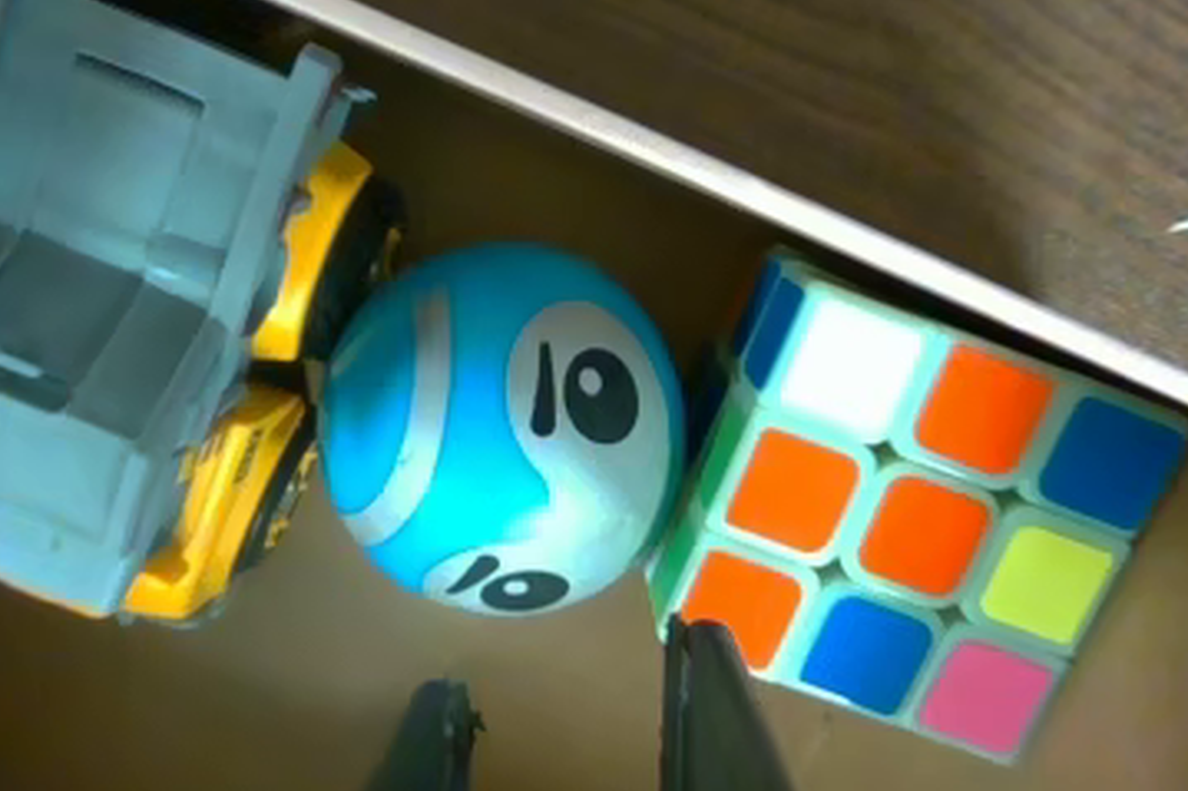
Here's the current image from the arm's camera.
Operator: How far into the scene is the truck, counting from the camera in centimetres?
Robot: Somewhere near 14.5 cm.
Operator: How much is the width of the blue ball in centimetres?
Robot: 5.3 cm
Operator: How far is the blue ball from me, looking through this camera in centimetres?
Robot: 14.9 cm or so.
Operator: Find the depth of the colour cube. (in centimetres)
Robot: Roughly 14.9 cm.
